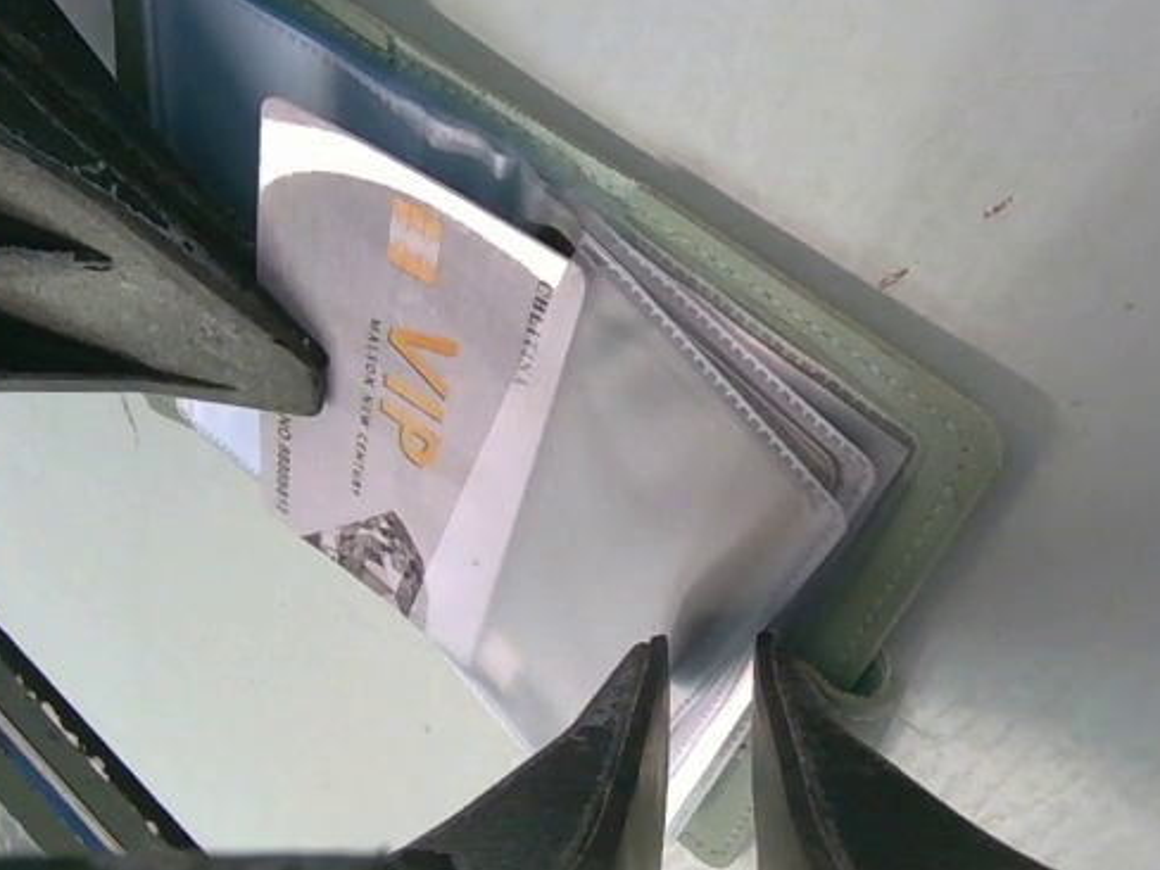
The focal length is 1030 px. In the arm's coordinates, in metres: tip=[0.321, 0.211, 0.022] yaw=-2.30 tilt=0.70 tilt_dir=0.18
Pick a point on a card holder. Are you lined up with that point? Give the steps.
Card holder: at (246, 36)
Going straight down, the gripper lands at: (718, 655)
Gap right in the image ≈ -0.085 m
Gap up in the image ≈ 0.081 m
Image right, in the arm's axes = (cos(yaw), sin(yaw)) = (cos(-2.30), sin(-2.30)) = (-0.666, -0.746)
Image up, in the arm's axes = (-sin(yaw), cos(yaw)) = (0.746, -0.666)
Move = gap right × image right + gap up × image up = -0.085 × (-0.666, -0.746) + 0.081 × (0.746, -0.666) = (0.117, 0.009) m
Target = tip + move = (0.321, 0.211) + (0.117, 0.009) = (0.438, 0.220) m
Distance to move = √(0.117² + 0.009²) = 0.117 m
Lined up (within 0.02 m)? 0.117 ≥ 0.02, so no
